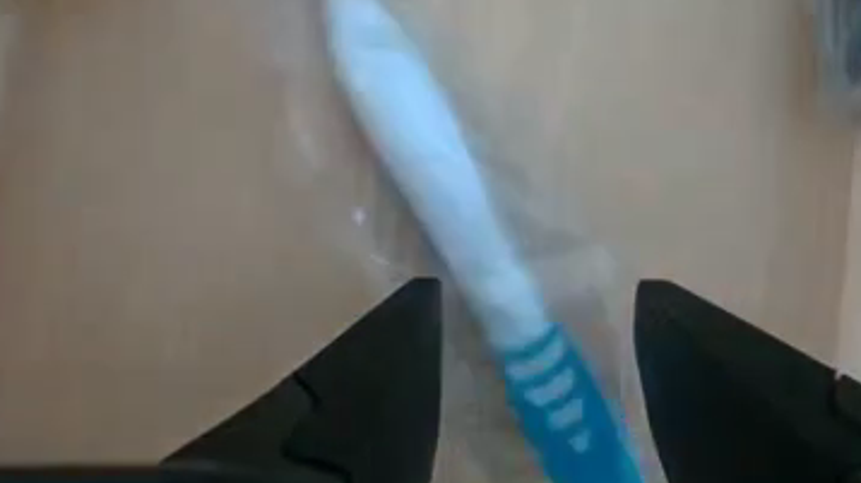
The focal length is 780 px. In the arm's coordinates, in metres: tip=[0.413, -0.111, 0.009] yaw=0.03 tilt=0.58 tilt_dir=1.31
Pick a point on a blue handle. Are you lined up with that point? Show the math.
Blue handle: at (573, 428)
Where the gripper would land: (536, 321)
Gap right in the picture ≈ 0.006 m
Gap up in the picture ≈ -0.014 m
Picture right, in the arm's axes = (cos(yaw), sin(yaw)) = (cos(0.03), sin(0.03)) = (1.000, 0.030)
Picture up, in the arm's axes = (-sin(yaw), cos(yaw)) = (-0.030, 1.000)
Move = gap right × picture right + gap up × picture up = 0.006 × (1.000, 0.030) + (-0.014) × (-0.030, 1.000) = (0.006, -0.014) m
Goal = tip + move = (0.413, -0.111) + (0.006, -0.014) = (0.419, -0.125) m
Distance to move = √(0.006² + (-0.014)²) = 0.015 m
Lined up (within 0.02 m)? 0.015 < 0.02, so yes
